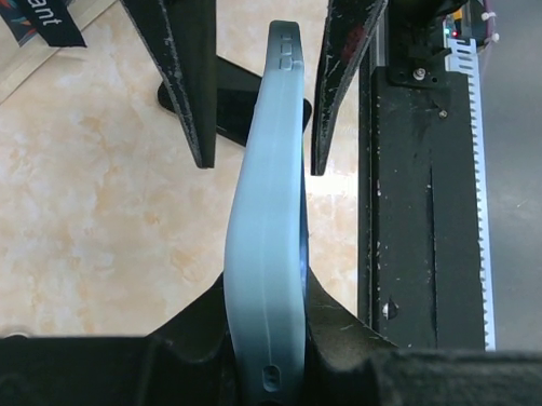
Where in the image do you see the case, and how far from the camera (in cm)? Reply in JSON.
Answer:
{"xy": [267, 222], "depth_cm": 7.2}

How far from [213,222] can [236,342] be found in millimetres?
344

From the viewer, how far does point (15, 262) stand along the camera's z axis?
1.221 feet

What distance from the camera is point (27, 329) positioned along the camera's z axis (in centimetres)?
36.1

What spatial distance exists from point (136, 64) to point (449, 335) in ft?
1.390

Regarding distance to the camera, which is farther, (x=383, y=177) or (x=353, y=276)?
(x=383, y=177)

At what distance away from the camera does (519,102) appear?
0.509 m

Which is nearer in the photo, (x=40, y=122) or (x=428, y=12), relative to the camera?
(x=40, y=122)

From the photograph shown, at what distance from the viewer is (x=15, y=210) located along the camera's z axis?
0.382 m

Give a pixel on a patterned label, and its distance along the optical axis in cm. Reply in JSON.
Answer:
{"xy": [14, 18], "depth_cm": 35.9}

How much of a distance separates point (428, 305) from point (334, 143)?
195mm

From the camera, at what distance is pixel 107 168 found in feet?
1.333

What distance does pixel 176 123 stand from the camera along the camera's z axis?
16.91 inches

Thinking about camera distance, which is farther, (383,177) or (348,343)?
(383,177)

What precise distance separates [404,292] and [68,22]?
16.23 inches

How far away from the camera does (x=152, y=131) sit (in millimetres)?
423

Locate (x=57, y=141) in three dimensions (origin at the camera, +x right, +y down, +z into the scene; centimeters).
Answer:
(-20.6, -5.9, 40.3)

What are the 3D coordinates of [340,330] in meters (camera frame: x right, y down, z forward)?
(0.014, 0.025, 0.082)

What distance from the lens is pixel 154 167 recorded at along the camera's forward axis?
0.415 m
